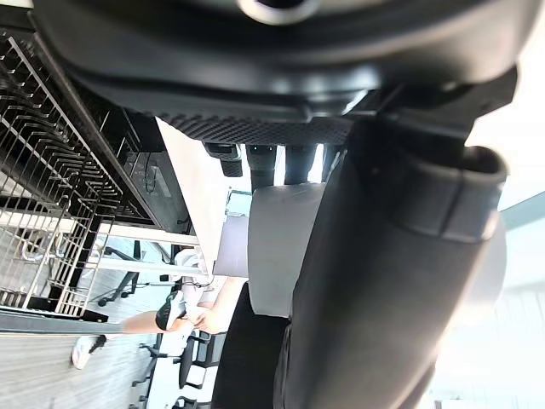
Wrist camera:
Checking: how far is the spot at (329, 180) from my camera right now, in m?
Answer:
0.062
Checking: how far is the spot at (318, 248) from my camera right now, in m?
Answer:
0.062
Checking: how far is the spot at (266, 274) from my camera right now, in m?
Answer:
0.125
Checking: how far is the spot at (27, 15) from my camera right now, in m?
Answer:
0.236
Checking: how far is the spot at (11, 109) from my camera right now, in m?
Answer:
0.392
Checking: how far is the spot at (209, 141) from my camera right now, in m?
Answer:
0.100
